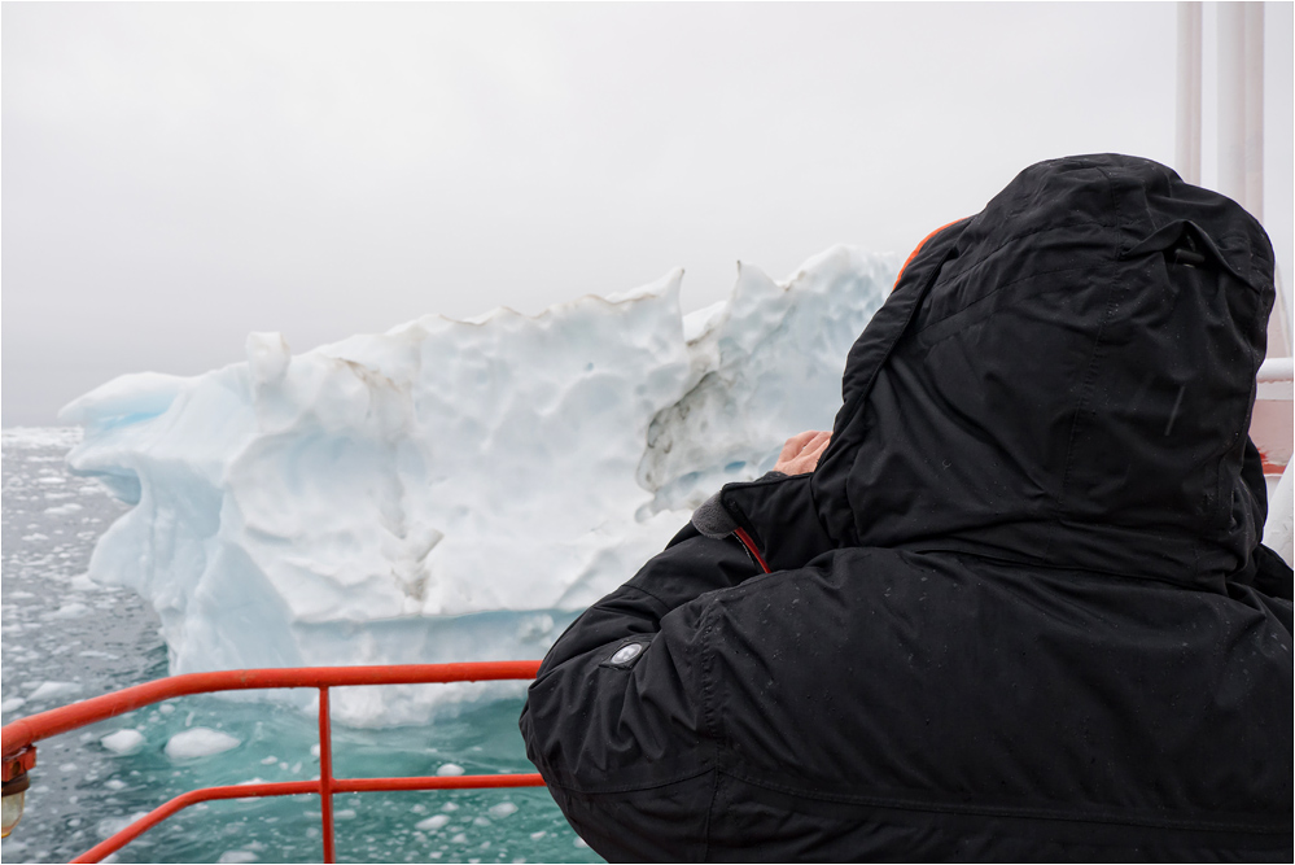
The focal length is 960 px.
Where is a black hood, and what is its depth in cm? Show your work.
Pixel: (1064, 384)
Endpoints: (831, 536), (1271, 248)
Apparent size = √((1271 - 831)² + (536 - 248)²) = 526 px
Actual size ≈ 38.0 cm
Depth = focal length · actual size / apparent size = 960 · 38.0 / 526 = 69.4 cm
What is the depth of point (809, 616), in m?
0.70
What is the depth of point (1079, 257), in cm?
68.4
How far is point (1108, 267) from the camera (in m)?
0.68
